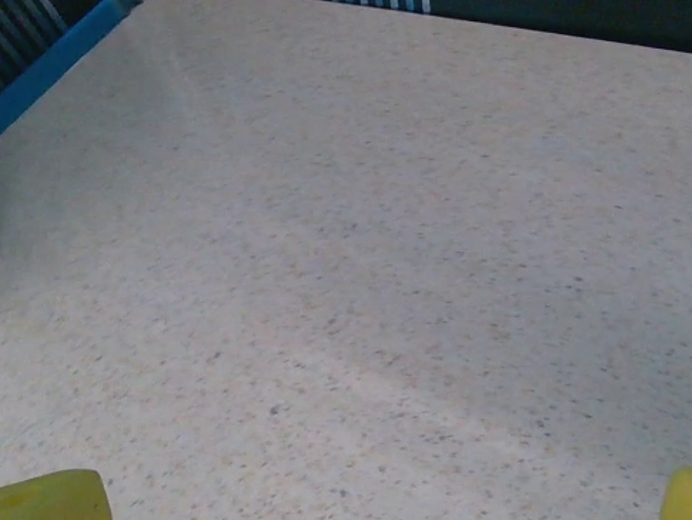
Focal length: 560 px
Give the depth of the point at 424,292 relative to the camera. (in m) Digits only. 0.389
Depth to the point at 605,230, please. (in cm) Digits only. 38.5
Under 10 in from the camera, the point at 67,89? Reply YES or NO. NO
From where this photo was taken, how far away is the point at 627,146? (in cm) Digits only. 42.5
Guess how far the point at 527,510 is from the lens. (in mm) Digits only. 295
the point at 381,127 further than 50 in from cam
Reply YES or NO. NO
